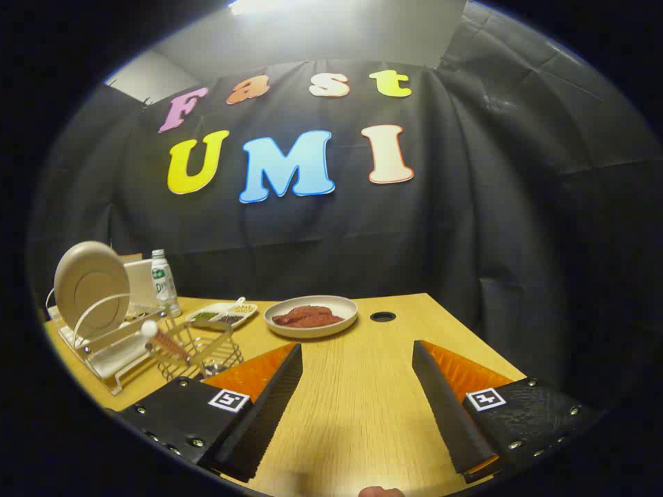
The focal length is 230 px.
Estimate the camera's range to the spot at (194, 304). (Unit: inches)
24.1 in
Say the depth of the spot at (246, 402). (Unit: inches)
2.6 in
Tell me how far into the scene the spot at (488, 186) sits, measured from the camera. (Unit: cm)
61.1 cm
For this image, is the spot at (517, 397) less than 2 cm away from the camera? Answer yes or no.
no
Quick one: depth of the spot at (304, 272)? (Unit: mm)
770 mm
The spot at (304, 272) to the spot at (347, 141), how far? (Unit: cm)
58.0 cm
